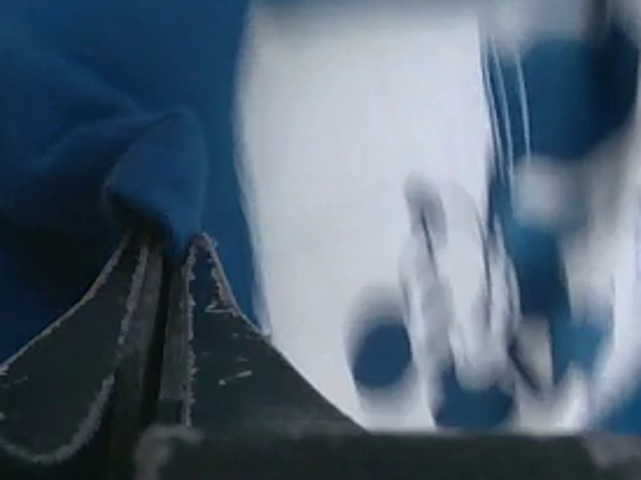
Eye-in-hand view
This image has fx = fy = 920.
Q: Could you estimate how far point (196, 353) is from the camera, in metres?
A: 0.093 metres.
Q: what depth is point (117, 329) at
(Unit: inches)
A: It's 3.9 inches away.
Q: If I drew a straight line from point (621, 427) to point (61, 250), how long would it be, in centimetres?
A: About 20.1 centimetres.
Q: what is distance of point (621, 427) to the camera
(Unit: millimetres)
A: Maybe 318 millimetres.
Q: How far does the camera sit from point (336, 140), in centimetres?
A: Close to 25.7 centimetres.
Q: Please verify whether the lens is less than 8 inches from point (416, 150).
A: no
